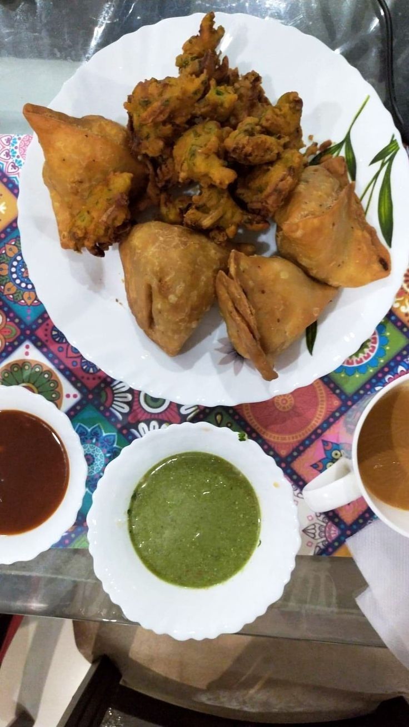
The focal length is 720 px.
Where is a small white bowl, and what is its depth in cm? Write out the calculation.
Location: (179, 599)
Opposite edges: (124, 448), (253, 618)
Apparent size = √((253 - 124)² + (618 - 448)²) = 213 px
Real size ≈ 13.2 cm
Depth = focal length · real size / apparent size = 720 · 13.2 / 213 = 44.6 cm
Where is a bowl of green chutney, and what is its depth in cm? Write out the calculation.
Location: (194, 531)
Opposite edges: (185, 422), (200, 638)
Apparent size = √((200 - 185)² + (638 - 422)²) = 217 px
Real size ≈ 13.7 cm
Depth = focal length · real size / apparent size = 720 · 13.7 / 217 = 45.5 cm
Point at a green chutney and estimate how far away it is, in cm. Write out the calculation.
Location: (193, 519)
Opposite edges: (183, 452), (205, 587)
Apparent size = √((205 - 183)² + (587 - 452)²) = 137 px
Real size ≈ 8.7 cm
Depth = focal length · real size / apparent size = 720 · 8.7 / 137 = 45.7 cm
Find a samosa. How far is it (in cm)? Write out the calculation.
Location: (87, 176)
Opposite edges: (66, 115), (109, 245)
Apparent size = √((109 - 66)² + (245 - 115)²) = 137 px
Real size ≈ 8.1 cm
Depth = focal length · real size / apparent size = 720 · 8.1 / 137 = 42.6 cm
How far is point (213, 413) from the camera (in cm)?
47.6
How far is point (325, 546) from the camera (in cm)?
47.2
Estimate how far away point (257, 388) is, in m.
0.446
